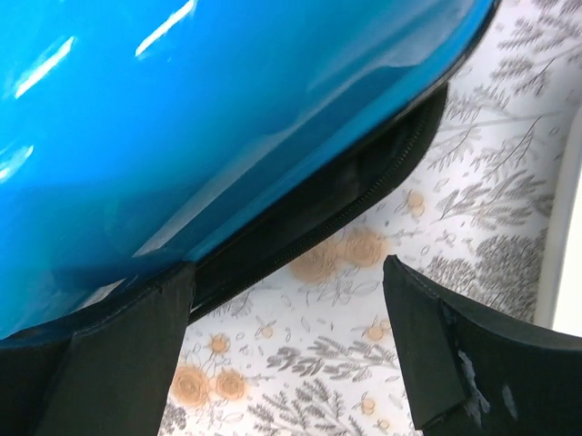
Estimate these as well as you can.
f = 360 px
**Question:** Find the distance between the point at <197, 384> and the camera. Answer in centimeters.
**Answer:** 32.5 cm

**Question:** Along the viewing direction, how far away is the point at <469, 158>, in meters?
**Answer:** 0.246 m

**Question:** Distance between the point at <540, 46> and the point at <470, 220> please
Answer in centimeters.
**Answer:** 11.9 cm

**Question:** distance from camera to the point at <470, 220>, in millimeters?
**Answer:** 250 mm

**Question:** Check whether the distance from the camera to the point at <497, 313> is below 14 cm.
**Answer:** Yes

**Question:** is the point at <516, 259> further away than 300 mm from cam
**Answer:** No

